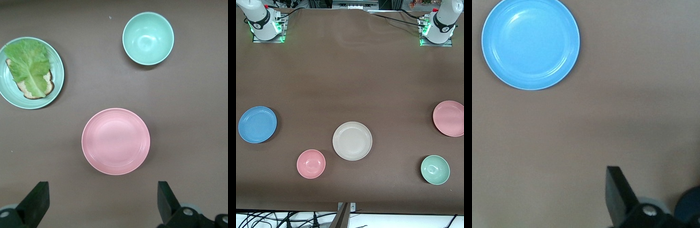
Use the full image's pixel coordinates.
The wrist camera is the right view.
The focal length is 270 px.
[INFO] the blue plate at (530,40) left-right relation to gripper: left
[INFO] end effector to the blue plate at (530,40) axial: 0.401 metres
